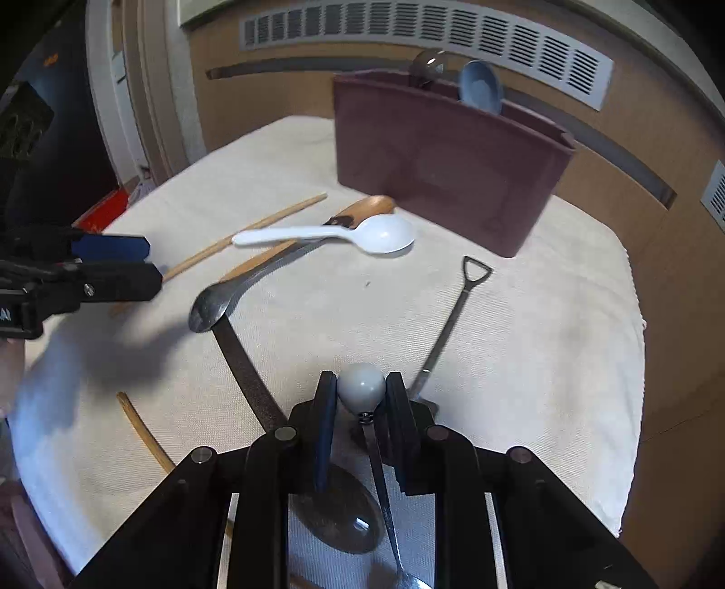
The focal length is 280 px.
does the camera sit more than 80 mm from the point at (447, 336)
Yes
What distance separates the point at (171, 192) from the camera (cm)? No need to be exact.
Approximately 24 cm.
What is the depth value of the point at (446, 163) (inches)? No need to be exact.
It's roughly 7 in from the lens.
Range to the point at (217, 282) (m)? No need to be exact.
Roughly 0.16 m.
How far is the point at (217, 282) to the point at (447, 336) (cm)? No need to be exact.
Looks like 15 cm.
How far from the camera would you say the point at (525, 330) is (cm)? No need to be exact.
I'd say 16 cm.
